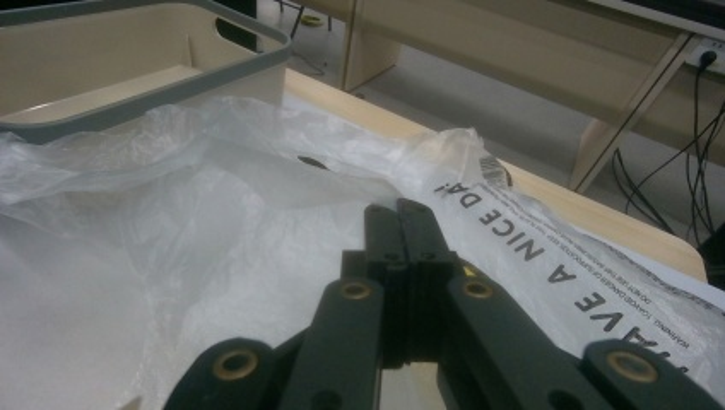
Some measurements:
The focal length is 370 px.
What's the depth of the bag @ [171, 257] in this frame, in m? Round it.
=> I'd say 0.28 metres.
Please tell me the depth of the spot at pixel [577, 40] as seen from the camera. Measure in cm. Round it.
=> The spot at pixel [577, 40] sits about 134 centimetres away.
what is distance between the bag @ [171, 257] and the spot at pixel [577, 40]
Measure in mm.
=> The distance is about 1551 millimetres.
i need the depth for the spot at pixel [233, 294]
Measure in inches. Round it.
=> 10 inches from the camera.
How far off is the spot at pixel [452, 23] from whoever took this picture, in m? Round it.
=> It's 1.53 metres away.
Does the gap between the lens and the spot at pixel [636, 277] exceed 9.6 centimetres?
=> Yes.
